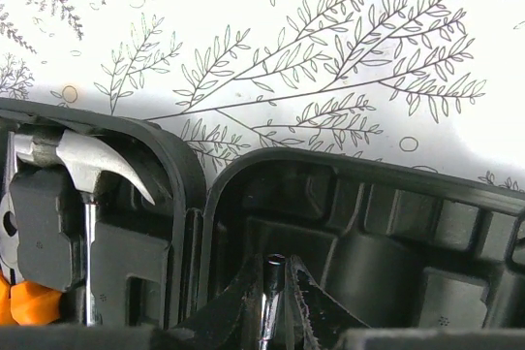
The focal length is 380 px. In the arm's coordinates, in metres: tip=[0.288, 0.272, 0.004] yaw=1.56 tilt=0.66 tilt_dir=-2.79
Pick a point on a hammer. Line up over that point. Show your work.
Hammer: at (86, 157)
Going straight down, the gripper lands at: (274, 265)
Gap right in the picture ≈ -0.075 m
Gap up in the picture ≈ 0.041 m
Picture right, in the arm's axes = (cos(yaw), sin(yaw)) = (cos(1.56), sin(1.56)) = (0.011, 1.000)
Picture up, in the arm's axes = (-sin(yaw), cos(yaw)) = (-1.000, 0.011)
Move = gap right · picture right + gap up · picture up = -0.075 · (0.011, 1.000) + 0.041 · (-1.000, 0.011) = (-0.042, -0.075) m
New position = tip + move = (0.288, 0.272) + (-0.042, -0.075) = (0.246, 0.197) m
Length of the move = √((-0.042)² + (-0.075)²) = 0.086 m
Lined up before the move (within 0.02 m)? 0.086 ≥ 0.02, so no
